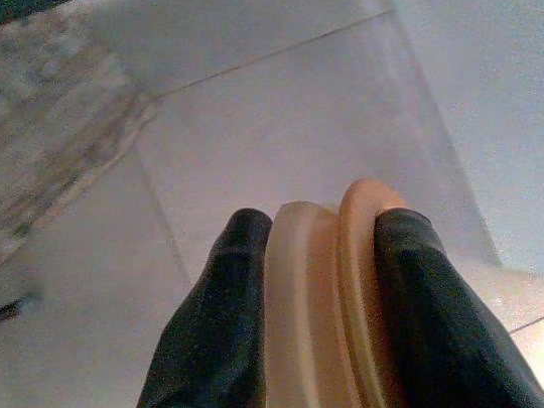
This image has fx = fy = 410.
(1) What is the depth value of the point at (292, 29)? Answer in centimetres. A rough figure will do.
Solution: 71 centimetres or so.
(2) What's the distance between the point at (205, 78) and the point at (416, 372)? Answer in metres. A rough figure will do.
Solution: approx 0.69 metres
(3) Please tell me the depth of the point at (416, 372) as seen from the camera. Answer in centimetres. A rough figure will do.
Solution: 6 centimetres or so.
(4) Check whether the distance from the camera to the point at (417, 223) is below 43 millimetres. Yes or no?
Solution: no
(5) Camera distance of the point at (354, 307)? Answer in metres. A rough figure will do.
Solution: Estimated at 0.07 metres.
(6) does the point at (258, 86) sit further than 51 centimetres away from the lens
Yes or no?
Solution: yes
